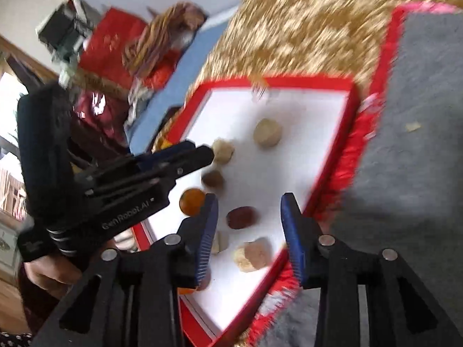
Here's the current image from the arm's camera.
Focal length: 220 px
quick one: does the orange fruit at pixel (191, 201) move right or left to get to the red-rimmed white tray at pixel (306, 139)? Right
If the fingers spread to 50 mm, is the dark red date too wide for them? No
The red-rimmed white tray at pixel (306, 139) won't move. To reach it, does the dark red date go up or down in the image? Up
